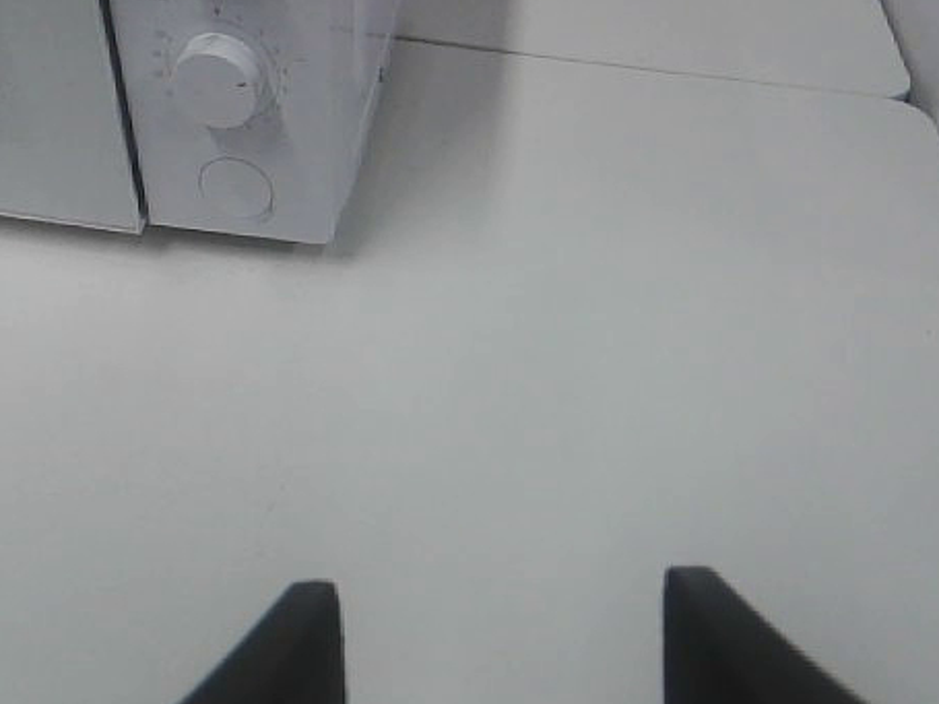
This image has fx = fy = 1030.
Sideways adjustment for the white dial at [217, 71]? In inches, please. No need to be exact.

left: 4

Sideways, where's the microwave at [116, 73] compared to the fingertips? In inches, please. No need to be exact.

left: 6

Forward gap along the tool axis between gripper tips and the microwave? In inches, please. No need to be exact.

15

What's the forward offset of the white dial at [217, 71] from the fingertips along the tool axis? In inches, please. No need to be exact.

14

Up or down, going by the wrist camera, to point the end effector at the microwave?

up

